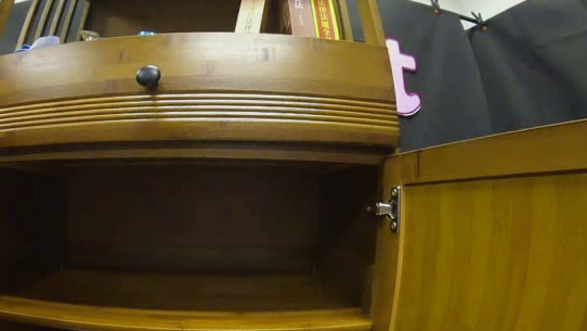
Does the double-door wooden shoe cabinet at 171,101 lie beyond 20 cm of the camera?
yes

